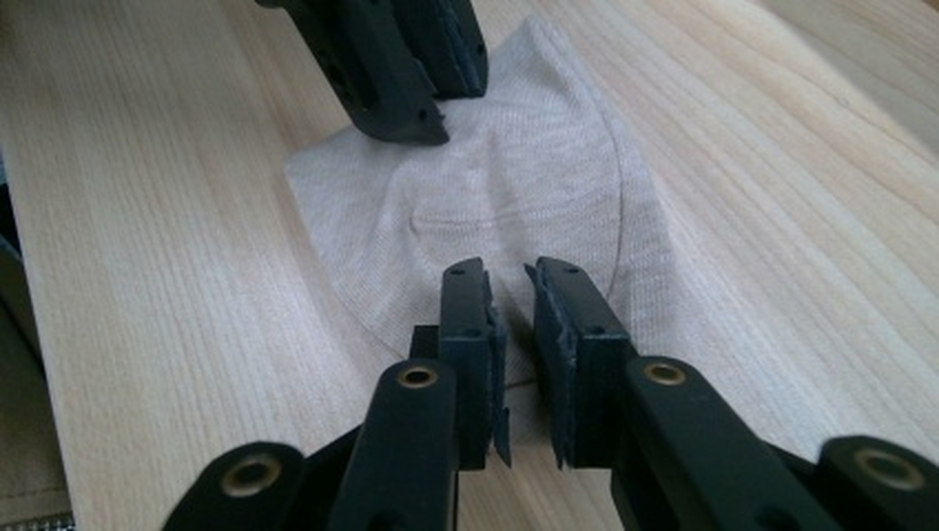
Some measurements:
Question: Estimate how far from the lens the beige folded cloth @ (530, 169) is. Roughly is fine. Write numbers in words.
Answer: one hundred twenty-four millimetres

